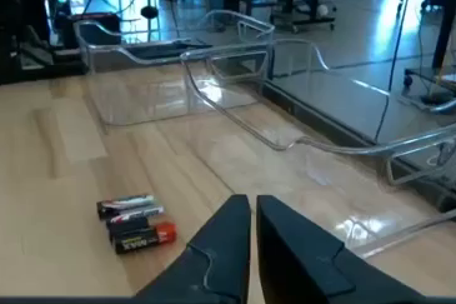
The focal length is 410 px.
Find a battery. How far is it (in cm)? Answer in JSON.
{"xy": [154, 235], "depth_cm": 31.7}
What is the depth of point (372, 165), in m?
0.423
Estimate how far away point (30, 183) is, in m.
0.399
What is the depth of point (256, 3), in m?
4.784
